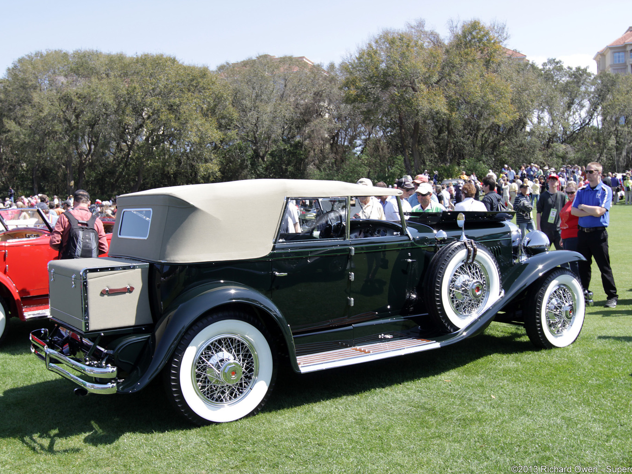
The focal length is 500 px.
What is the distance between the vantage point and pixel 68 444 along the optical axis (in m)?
3.52

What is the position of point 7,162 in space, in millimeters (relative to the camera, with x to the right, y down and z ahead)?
(-26626, -6446, 43179)

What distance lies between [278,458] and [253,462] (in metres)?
0.16

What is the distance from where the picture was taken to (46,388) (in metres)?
4.70

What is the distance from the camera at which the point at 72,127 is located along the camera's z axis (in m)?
35.8

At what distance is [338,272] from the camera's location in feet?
14.4

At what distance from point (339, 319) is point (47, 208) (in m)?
11.2

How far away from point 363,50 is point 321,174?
10.6m

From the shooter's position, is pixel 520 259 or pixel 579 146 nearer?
pixel 520 259

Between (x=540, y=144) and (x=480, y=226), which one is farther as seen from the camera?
(x=540, y=144)

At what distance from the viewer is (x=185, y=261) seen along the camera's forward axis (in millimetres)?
3776

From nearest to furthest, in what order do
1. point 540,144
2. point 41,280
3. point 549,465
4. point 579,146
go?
point 549,465 < point 41,280 < point 540,144 < point 579,146

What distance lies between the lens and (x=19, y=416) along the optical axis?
4.04 meters

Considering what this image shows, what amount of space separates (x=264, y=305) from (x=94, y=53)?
42.7 metres

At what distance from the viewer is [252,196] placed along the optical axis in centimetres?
414

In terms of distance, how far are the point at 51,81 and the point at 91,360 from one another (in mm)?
39152

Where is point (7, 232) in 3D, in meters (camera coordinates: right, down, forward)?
(-4.28, -0.06, 6.95)

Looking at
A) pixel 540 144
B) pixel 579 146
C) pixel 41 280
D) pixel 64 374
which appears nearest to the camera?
pixel 64 374

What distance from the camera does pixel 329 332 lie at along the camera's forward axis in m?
4.43

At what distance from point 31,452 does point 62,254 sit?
10.0ft

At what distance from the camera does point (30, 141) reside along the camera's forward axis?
34.8 m

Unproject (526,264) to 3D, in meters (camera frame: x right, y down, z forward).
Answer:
(2.24, 0.29, 5.41)

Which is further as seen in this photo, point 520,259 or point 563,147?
point 563,147
